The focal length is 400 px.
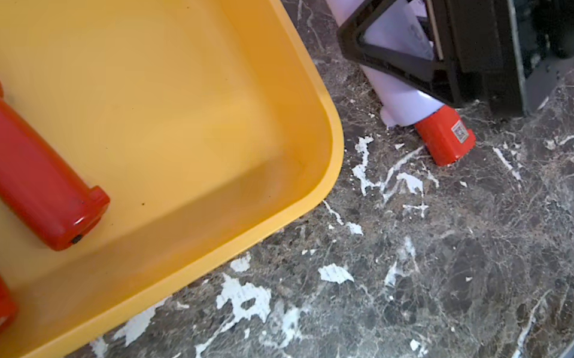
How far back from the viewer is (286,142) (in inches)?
11.92

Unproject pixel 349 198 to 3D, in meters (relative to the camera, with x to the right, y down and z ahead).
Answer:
(0.050, 0.014, 0.319)

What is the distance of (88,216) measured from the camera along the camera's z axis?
22.7 centimetres

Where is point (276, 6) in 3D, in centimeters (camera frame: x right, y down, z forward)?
(-0.7, -10.6, 26.2)

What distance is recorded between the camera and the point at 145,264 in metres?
0.255

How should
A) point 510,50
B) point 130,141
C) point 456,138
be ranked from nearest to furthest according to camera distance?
point 510,50, point 130,141, point 456,138

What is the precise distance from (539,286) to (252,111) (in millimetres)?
291

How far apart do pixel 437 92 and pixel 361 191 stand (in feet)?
0.542

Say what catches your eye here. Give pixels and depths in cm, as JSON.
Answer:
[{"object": "yellow tray", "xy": [292, 54], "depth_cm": 26.2}, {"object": "counter", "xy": [364, 314], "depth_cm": 29.4}]

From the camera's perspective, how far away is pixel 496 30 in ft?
0.421

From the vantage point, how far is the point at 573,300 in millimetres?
357

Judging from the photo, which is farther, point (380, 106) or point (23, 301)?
point (380, 106)

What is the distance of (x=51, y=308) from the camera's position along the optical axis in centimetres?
23.5

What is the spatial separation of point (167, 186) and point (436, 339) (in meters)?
0.226

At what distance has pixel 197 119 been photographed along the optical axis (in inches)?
11.72

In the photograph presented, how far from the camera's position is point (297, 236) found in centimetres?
29.6

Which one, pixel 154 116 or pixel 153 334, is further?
pixel 154 116

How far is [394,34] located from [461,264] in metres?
0.219
